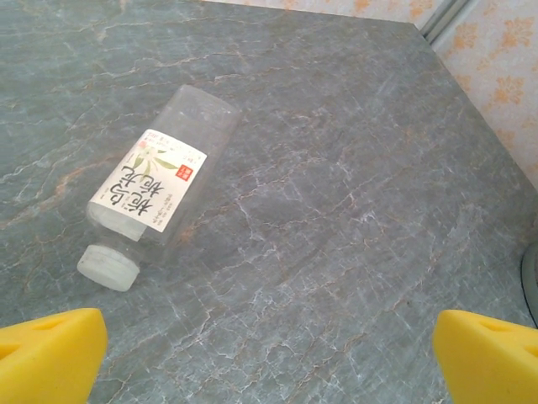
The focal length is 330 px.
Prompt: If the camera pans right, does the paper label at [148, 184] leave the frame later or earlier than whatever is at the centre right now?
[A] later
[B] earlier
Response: B

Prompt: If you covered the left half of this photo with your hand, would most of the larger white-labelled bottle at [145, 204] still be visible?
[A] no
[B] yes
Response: A

